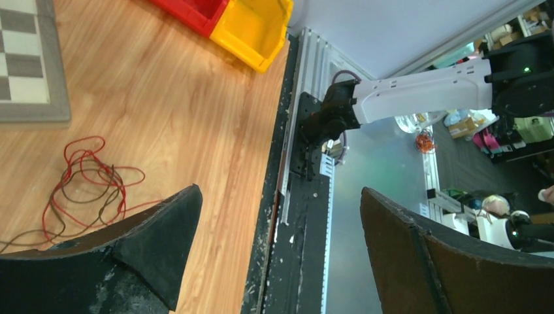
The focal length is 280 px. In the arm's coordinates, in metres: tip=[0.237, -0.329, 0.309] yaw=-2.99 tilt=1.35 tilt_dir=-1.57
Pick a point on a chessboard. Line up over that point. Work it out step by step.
Chessboard: at (33, 89)
Going straight down, the gripper lands at: (160, 246)
Error right in the picture ≈ -0.177 m
Error up in the picture ≈ 0.163 m
Picture right, in the arm's axes = (cos(yaw), sin(yaw)) = (cos(-2.99), sin(-2.99)) = (-0.989, -0.151)
Picture up, in the arm's axes = (-sin(yaw), cos(yaw)) = (0.151, -0.989)
Move = error right · picture right + error up · picture up = -0.177 · (-0.989, -0.151) + 0.163 · (0.151, -0.989) = (0.200, -0.134) m
Target = tip + move = (0.237, -0.329) + (0.200, -0.134) = (0.437, -0.463) m
Distance to move = √(0.200² + (-0.134)²) = 0.241 m
Lined up before moving (within 0.02 m)? 0.241 ≥ 0.02, so no
